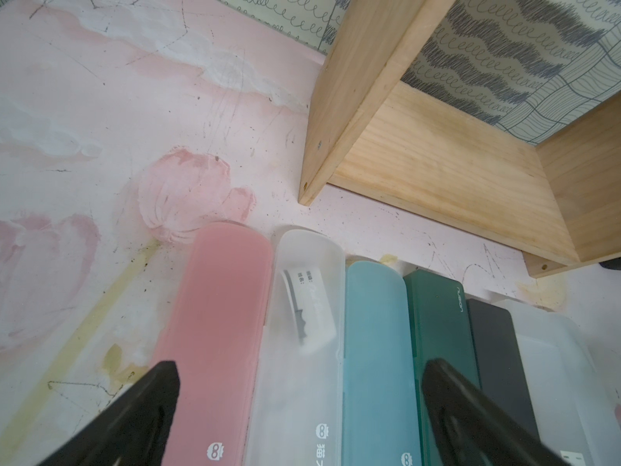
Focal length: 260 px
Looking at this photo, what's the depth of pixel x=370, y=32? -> 20.5 cm
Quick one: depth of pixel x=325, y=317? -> 25.1 cm
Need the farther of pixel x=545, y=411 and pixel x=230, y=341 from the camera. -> pixel x=545, y=411
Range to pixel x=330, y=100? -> 27.5 cm
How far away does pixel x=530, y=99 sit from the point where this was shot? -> 53.4 cm
